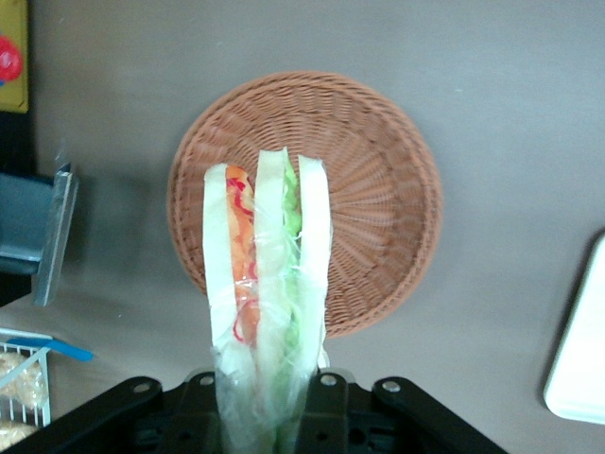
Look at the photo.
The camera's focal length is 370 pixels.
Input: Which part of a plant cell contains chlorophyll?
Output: The chloroplasts
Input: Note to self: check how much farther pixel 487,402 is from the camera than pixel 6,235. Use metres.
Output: 0.084
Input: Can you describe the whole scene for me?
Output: A gripper holds a sandwich in clear wrapping above a grey surface, with a round brown wicker basket beneath it. On the left are a dark blue-grey container and a white slatted basket with a blue handle, with part of something yellow and red in the top corner. The edge of a white object with rounded corners shows on the right.
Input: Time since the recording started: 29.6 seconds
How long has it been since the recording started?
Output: It has been 29.6 seconds since the recording started.
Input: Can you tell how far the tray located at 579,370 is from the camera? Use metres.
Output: 0.467
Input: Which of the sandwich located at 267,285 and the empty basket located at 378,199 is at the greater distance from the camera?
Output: empty basket
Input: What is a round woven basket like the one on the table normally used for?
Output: Holding or serving food
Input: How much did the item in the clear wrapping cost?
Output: I can't tell its price from the photo.
